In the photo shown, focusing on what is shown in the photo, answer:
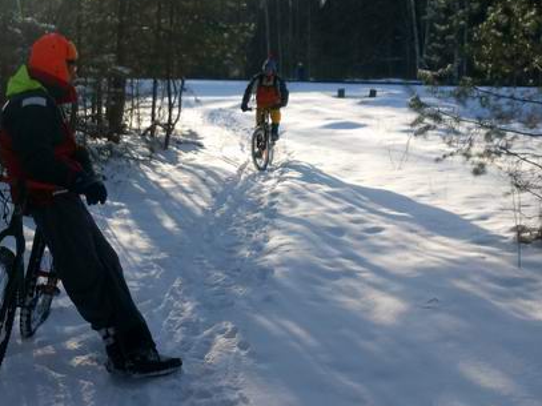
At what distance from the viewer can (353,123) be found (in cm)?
2137

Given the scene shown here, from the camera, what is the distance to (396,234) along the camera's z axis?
7.74m

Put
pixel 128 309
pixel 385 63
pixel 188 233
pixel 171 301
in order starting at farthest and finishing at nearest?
pixel 385 63
pixel 188 233
pixel 171 301
pixel 128 309

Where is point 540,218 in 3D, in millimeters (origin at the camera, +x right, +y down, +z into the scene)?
(2793, 156, 7707)

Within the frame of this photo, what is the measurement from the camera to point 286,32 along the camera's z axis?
184 ft

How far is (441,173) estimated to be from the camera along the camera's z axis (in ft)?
38.9

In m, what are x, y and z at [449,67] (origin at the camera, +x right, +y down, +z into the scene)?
(1.62, -1.24, 6.60)

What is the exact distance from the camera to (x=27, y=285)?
4635 mm

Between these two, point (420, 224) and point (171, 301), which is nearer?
point (171, 301)

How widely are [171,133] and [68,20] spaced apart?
22.9ft

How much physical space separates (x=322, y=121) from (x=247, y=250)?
1524 cm

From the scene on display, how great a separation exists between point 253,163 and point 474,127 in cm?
747

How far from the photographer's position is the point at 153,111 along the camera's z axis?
16.2m

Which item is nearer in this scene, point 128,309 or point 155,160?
point 128,309

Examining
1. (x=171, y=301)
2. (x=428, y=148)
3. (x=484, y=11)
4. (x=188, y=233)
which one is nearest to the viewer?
(x=171, y=301)

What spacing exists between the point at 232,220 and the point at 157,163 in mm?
5091

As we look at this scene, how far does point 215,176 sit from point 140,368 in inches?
334

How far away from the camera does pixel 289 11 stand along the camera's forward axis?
53.9 metres

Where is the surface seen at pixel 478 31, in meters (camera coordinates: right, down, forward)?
(1.94, -1.61, 6.76)

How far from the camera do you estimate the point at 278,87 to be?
13.1m

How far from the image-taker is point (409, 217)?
338 inches

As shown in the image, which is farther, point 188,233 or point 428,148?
point 428,148

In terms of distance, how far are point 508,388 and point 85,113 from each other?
9.80 metres
